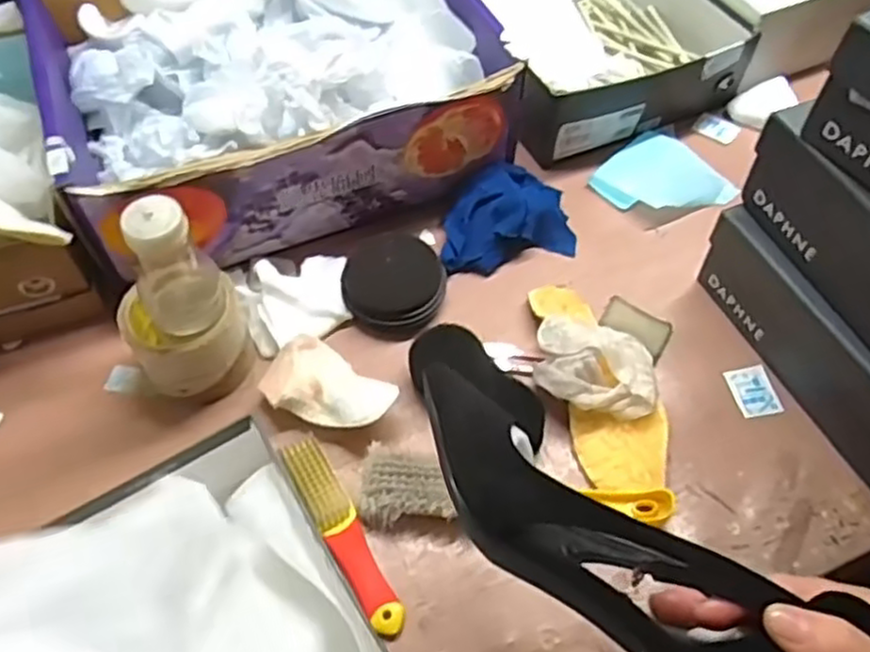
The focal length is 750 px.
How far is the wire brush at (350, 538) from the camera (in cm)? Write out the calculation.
Edges: (291, 440), (399, 635)
Actual size across the view ≈ 16.5 cm
Apparent size = sqrt((399 - 291)^2 + (635 - 440)^2) = 223 px
Distance = focal length * actual size / apparent size = 750 * 16.5 / 223 = 55.5 cm
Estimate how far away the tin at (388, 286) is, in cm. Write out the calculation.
Edges: (394, 233), (394, 340)
Actual size across the view ≈ 9.6 cm
Apparent size = 340 - 233 = 107 px
Distance = focal length * actual size / apparent size = 750 * 9.6 / 107 = 67.3 cm
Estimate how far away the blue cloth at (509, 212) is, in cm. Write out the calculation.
Edges: (444, 243), (577, 243)
Actual size across the view ≈ 12.8 cm
Apparent size = 577 - 444 = 133 px
Distance = focal length * actual size / apparent size = 750 * 12.8 / 133 = 72.2 cm
